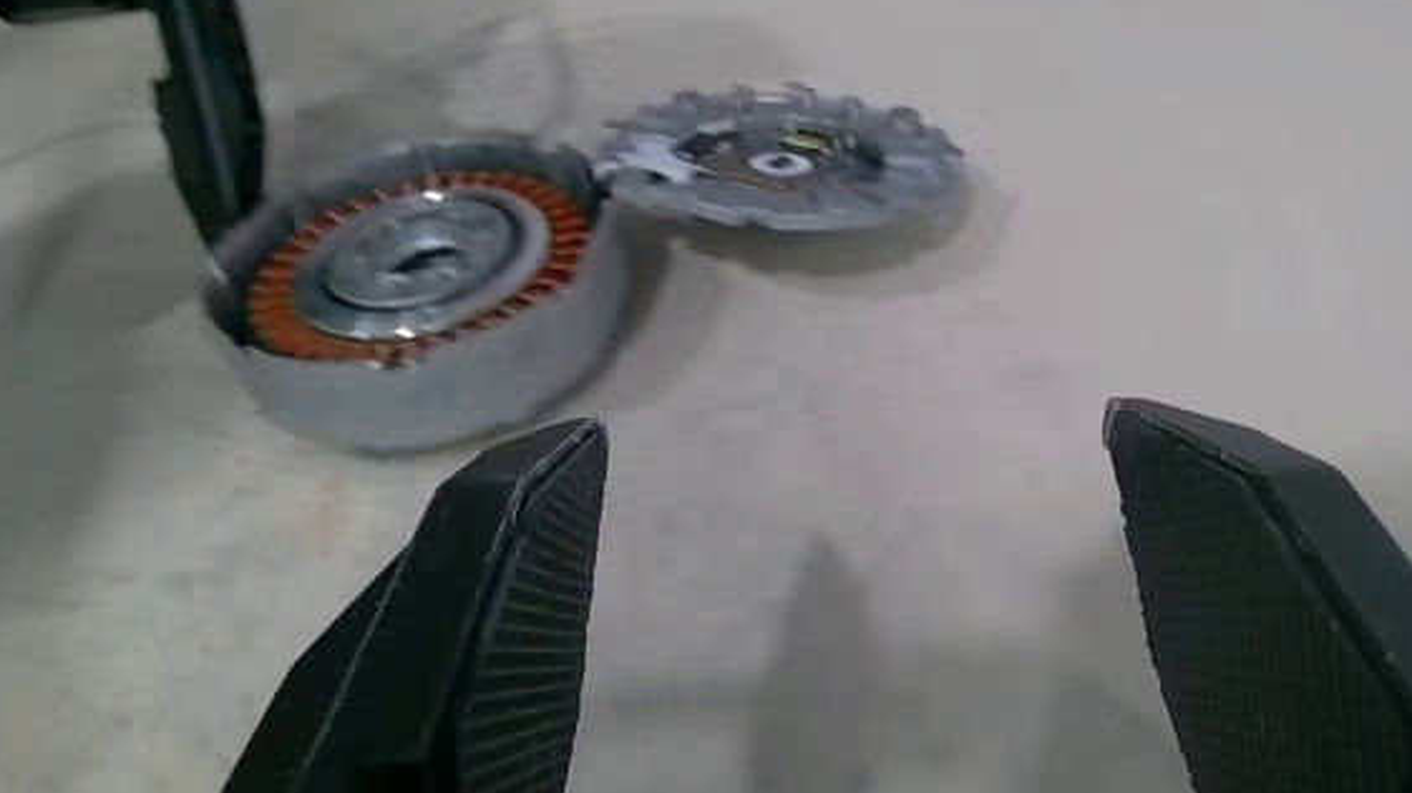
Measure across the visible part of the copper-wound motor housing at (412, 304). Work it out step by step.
True size ~ 8.3 cm
Edges: (248, 387), (611, 206)
Size in the image = sqrt((611 - 248)**2 + (387 - 206)**2) = 406 px
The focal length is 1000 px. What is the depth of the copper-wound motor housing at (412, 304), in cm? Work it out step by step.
Depth = focal length * true size / size in the image = 1000 * 8.3 / 406 = 20.4 cm
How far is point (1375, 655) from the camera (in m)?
0.061
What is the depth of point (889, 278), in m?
0.219
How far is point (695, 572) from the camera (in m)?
0.166
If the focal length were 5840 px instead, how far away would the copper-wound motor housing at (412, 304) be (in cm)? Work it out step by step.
Depth = focal length * true size / size in the image = 5840 * 8.3 / 406 = 119.4 cm
